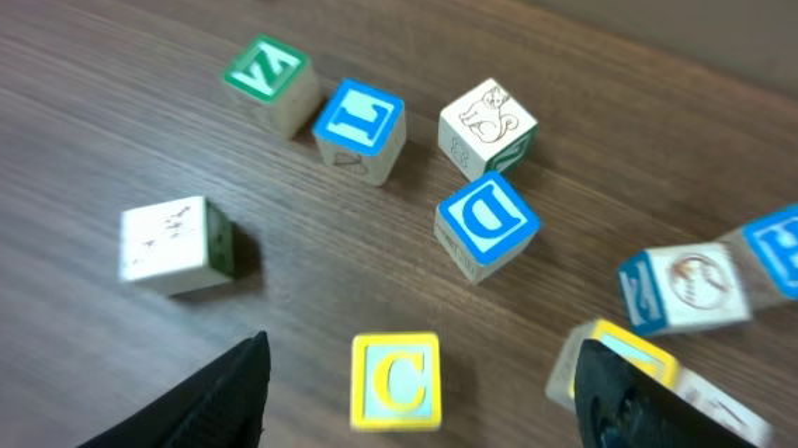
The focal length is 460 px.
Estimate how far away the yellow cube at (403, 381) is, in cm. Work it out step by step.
True size ≈ 3.0 cm
Edge pixels: (351, 381), (440, 381)
Size in the image = 440 − 351 = 89 px
Distance from the camera = focal length × true size ÷ size in the image = 460 × 3.0 ÷ 89 = 15.5 cm
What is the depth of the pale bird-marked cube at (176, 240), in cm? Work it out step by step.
True size ≈ 3.7 cm
Edge pixels: (176, 201), (176, 292)
Size in the image = 292 − 201 = 91 px
Distance from the camera = focal length × true size ÷ size in the image = 460 × 3.7 ÷ 91 = 18.7 cm
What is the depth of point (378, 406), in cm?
15.1
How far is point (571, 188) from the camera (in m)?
0.213
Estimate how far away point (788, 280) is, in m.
0.166
